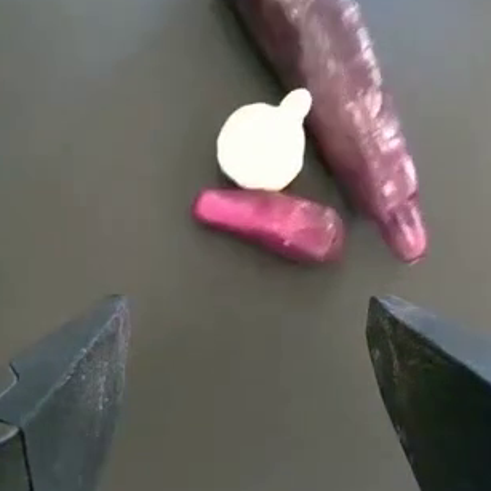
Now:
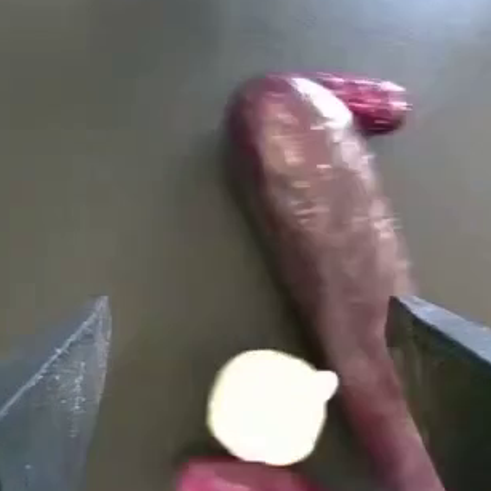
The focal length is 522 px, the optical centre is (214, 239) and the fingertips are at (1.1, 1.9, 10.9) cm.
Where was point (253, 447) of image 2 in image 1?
[252, 169]
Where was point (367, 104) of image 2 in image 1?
out of view
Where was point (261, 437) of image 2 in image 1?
[258, 160]
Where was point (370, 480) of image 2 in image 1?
[350, 211]
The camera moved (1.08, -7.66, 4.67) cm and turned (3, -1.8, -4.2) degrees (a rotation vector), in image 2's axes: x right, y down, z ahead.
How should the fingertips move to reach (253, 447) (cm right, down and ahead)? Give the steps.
Match in image 1: (252, 169)
Lens distortion: small
Without the rotation = (252, 169) rotated by (-3, 1.8, 4.2) degrees = (272, 200)
Disparity in y = 200 − 447 = -247 px
Pixels from centre = 200 − 239 = -39 px
Depth = (focal length × move down − pixels from centre × move ahead) / disparity = (522 × (-7.66) − (-39) × 4.67) / (-247) = (-3998.52 − (-182.13)) / (-247) = -3816.39 / (-247) = 15.5 cm
Right of the camera = (x − centre x) × depth / focal length = (253 − 214) × 15.5 / 522 = 1.2 cm
Down from the camera = (y − centre y) × depth / focal length = (447 − 239) × 15.5 / 522 = 6.2 cm
From the fingertips = (right, down, depth) − fingertips = (1.2, 6.2, 15.5) − (1.1, 1.9, 10.9) = (0.1, 4.3, 4.6) cm
Between the fingers? no
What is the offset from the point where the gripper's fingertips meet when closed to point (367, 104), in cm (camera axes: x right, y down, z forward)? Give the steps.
Match in image 1: out of view, so can't triangulate
Depth ≈ 18.7 cm
Right of the camera = (x − centre x) × depth / focal length = (367 − 214) × 18.7 / 522 = 5.5 cm
Down from the camera = (y − centre y) × depth / focal length = (104 − 239) × 18.7 / 522 = -4.8 cm
From the fingertips = (right, down, depth) − fingertips = (5.5, -4.8, 18.7) − (1.1, 1.9, 10.9) = (4.4, -6.7, 7.8) cm
Between the fingers? no
